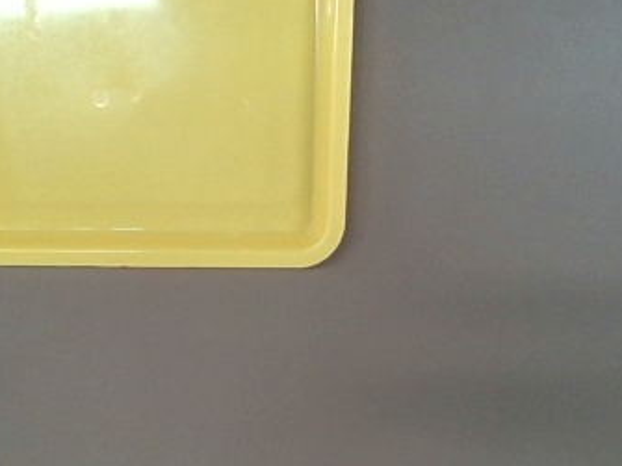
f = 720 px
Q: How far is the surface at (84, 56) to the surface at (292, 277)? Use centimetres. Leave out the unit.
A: 24.2
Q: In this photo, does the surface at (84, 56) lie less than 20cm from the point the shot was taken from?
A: nope
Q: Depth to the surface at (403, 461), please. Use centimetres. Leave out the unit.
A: 63.8
